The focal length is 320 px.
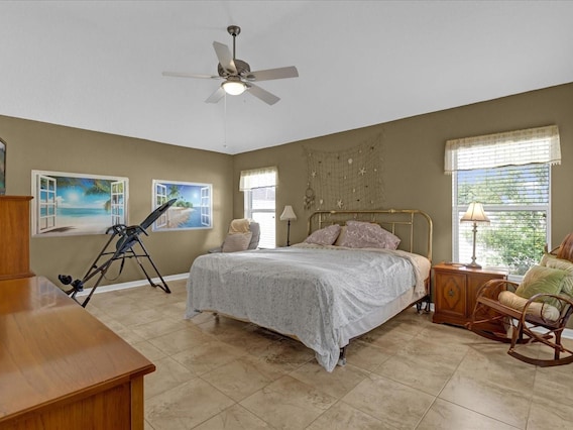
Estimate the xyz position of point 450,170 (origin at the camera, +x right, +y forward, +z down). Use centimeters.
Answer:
(202, 389, -55)

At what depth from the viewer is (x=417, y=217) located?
424 centimetres

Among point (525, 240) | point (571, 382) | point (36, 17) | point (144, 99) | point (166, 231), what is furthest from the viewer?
point (166, 231)

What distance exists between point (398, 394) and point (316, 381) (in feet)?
1.92

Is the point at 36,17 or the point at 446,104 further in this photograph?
the point at 446,104

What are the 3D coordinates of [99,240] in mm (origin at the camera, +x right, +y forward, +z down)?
(-2959, 5071, 406)

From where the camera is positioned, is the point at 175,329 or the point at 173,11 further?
the point at 175,329

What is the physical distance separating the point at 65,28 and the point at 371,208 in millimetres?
4052

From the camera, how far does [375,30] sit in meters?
2.82

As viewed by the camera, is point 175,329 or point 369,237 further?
point 369,237

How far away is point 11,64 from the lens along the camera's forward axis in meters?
3.34

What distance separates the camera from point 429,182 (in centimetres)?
412

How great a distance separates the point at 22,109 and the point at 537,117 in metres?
6.12

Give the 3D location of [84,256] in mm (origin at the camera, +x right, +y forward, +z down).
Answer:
(-3104, 4924, 642)

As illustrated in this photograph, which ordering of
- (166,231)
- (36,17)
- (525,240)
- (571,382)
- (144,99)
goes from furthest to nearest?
(166,231) > (144,99) > (525,240) > (36,17) > (571,382)

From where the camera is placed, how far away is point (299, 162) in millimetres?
5650

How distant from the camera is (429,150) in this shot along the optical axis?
4.12m

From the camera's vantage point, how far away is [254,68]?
3.57m

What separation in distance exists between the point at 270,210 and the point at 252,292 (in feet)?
11.0

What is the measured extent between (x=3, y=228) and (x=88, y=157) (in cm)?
334

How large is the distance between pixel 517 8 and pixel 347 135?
2720 mm

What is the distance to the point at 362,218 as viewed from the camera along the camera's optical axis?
479cm

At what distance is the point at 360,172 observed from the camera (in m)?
4.83
